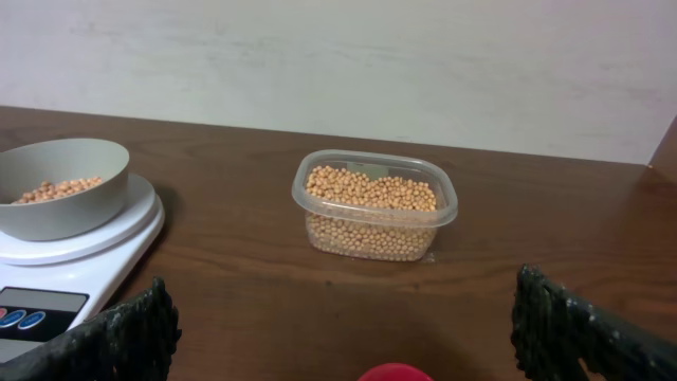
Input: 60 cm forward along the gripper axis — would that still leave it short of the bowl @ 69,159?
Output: nope
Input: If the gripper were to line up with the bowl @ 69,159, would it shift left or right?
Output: left
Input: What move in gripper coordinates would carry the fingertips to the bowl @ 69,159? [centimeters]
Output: 26.9 cm left, then 4.4 cm down, then 24.9 cm forward
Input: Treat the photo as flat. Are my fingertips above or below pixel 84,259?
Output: below
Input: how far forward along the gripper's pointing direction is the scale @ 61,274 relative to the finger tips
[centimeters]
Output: roughly 14.8 cm
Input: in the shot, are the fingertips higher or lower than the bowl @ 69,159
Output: lower
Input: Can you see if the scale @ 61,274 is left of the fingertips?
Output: yep
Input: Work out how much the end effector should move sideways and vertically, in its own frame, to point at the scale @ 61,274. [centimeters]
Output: 22.2 cm left, then 10.6 cm down
